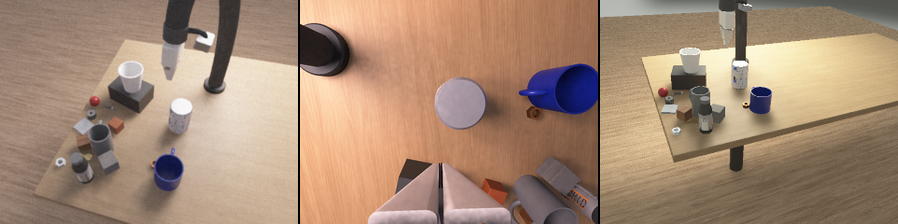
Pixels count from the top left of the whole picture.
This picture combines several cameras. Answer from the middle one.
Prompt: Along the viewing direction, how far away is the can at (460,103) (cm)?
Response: 21.0 cm.

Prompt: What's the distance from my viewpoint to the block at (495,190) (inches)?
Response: 12.4 in.

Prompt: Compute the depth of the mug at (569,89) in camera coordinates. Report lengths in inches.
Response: 12.5 in.

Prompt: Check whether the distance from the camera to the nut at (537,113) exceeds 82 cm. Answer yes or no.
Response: No.

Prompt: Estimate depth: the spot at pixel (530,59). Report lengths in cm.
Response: 31.8 cm.

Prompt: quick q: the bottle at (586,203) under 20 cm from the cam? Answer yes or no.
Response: No.

